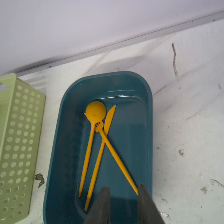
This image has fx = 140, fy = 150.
From the end effector fingertips to the orange spoon @ (96, 113) it is 0.19 m.
